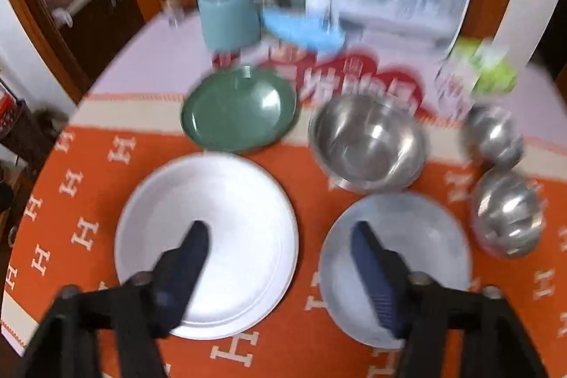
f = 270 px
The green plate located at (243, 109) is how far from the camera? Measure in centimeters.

It's 40.6 centimeters away.

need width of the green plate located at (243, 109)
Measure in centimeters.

The green plate located at (243, 109): about 17.6 centimeters.

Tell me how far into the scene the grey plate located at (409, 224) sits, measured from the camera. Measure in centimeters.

Depth: 28.3 centimeters.

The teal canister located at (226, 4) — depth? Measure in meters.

I'd estimate 0.403 meters.

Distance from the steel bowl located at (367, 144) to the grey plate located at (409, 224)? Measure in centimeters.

My estimate is 12.7 centimeters.

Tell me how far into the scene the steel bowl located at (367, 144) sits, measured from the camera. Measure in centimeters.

Its depth is about 36.0 centimeters.

